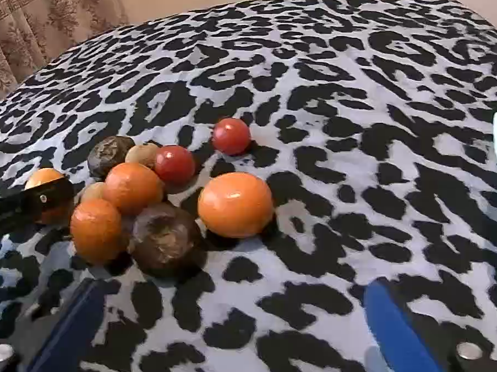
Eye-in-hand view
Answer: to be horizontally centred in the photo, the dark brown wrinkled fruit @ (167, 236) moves right.
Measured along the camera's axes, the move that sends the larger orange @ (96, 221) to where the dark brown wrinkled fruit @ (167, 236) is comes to 4.3 centimetres right, 0.7 centimetres down and 0.4 centimetres back.
